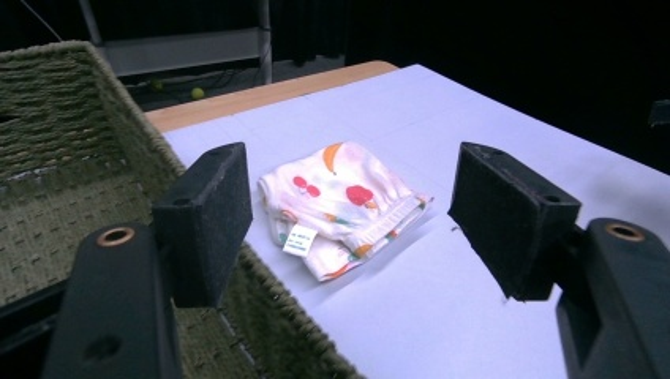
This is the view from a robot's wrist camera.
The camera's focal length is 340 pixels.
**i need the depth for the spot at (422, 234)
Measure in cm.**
33.0

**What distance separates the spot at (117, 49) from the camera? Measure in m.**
1.476

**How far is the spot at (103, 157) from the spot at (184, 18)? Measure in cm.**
151.0

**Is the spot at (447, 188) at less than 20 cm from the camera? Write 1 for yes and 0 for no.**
0

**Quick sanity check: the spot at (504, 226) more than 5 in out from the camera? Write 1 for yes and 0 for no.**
0

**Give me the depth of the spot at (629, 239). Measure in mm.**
68

